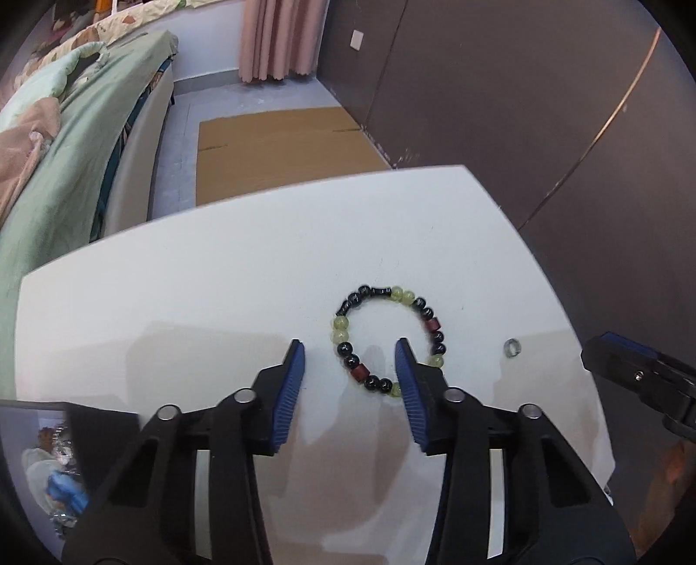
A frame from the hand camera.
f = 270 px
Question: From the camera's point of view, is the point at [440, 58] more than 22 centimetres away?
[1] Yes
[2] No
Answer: [1] Yes

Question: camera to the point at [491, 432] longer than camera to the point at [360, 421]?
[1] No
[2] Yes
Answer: [1] No

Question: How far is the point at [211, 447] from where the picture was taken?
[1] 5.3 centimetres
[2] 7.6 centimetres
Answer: [1] 5.3 centimetres

